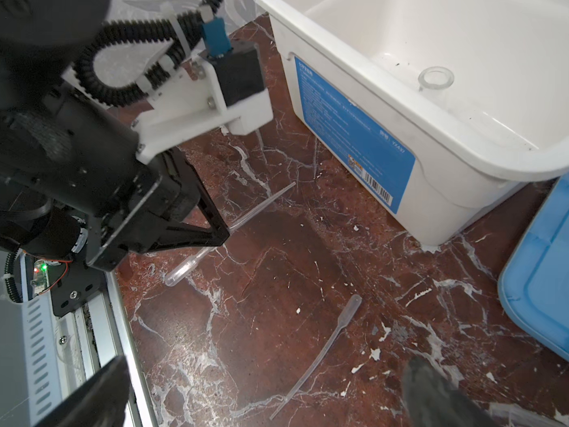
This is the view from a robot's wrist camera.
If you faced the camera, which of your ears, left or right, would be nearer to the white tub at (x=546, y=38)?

Left

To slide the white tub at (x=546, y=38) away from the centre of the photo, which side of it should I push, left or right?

Left

